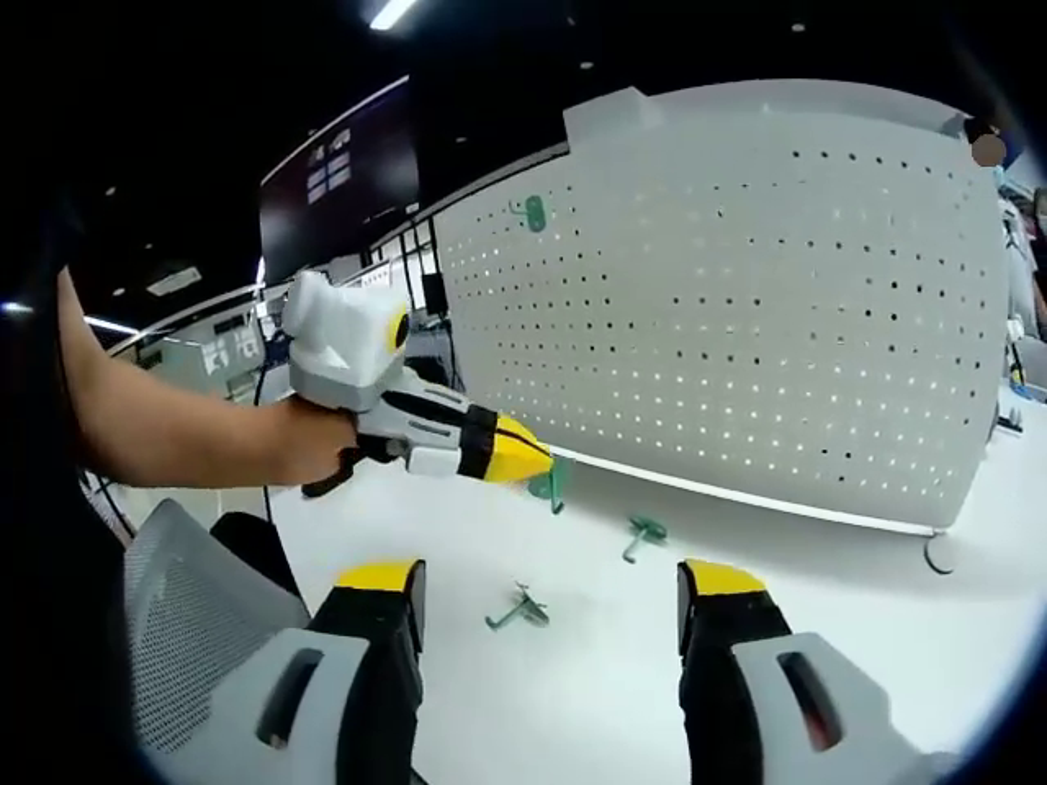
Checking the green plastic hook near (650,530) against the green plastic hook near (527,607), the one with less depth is the green plastic hook near (527,607).
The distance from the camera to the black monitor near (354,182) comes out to 22.0 in.
